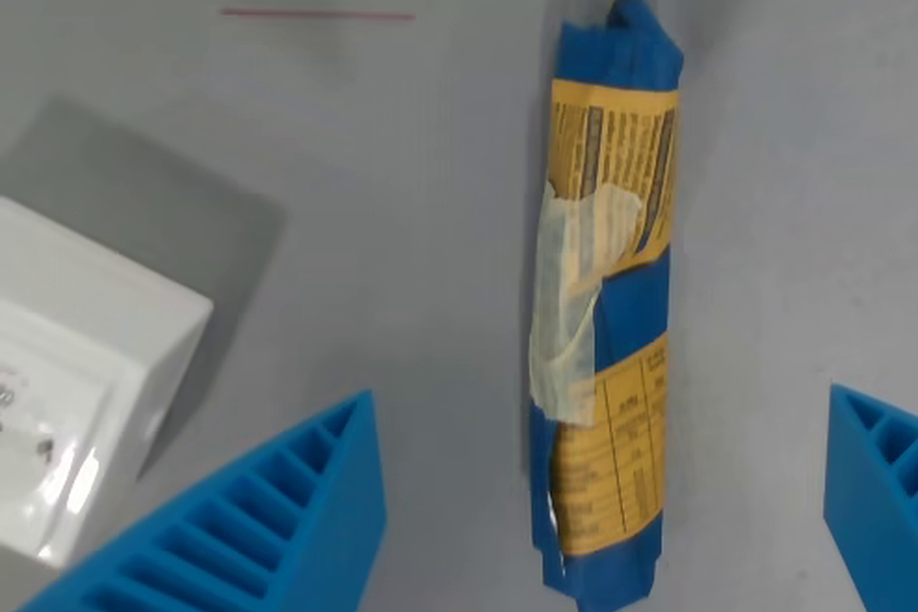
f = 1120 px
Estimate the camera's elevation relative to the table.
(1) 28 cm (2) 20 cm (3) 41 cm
1
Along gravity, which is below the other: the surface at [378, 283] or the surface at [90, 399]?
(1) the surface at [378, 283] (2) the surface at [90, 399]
1
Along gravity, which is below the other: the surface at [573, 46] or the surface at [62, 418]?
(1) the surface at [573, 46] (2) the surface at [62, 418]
1
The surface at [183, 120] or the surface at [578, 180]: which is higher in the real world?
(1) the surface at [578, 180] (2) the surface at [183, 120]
1
